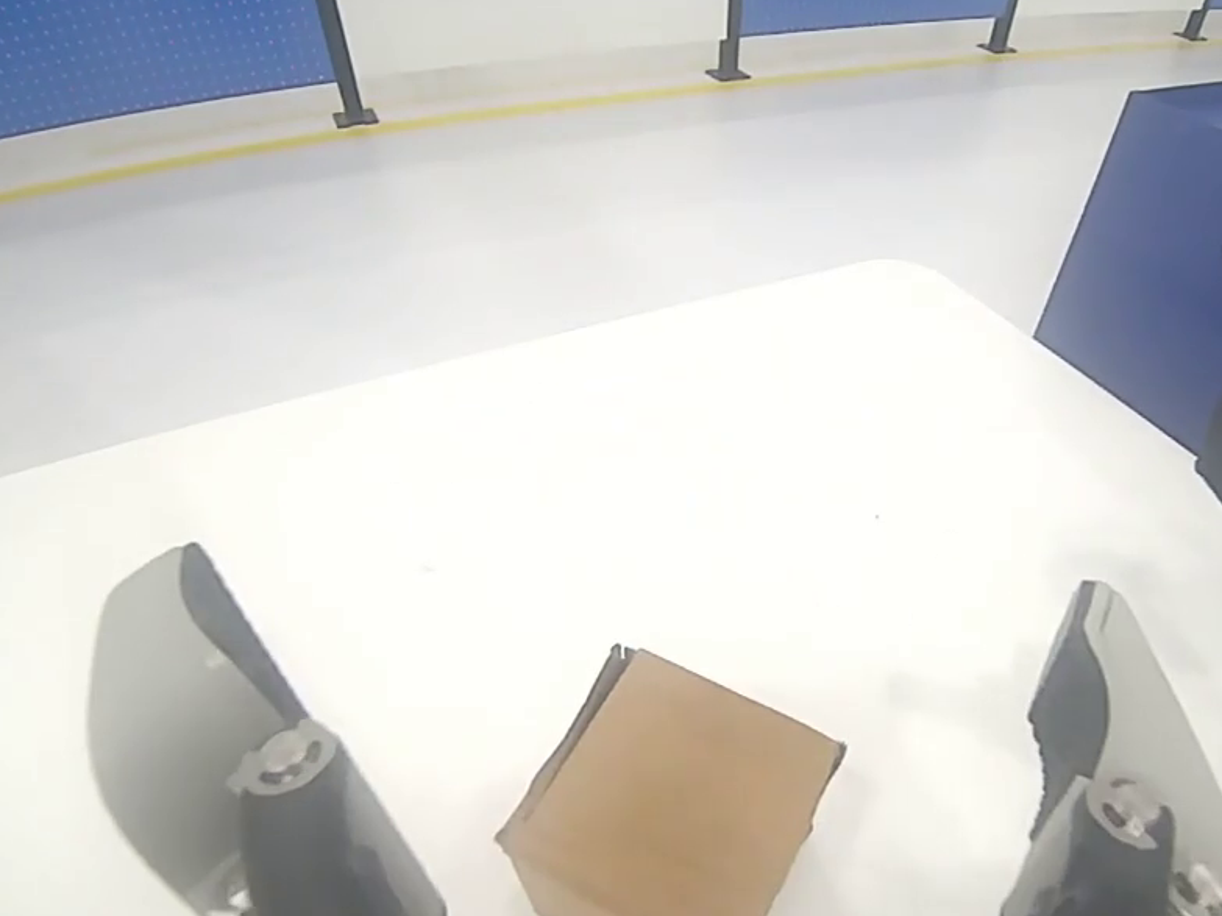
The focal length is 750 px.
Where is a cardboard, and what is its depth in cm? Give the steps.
Position in the image: (656, 834)
Opposite edges: (545, 764), (781, 882)
Size in pixels = √((781 − 545)² + (882 − 764)²) = 264 px
Physical size ≈ 8.3 cm
Distance from the camera = focal length × physical size ÷ size in pixels = 750 × 8.3 ÷ 264 = 23.6 cm
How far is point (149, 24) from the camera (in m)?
2.111
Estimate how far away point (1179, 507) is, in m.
0.457
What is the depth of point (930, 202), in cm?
234.3
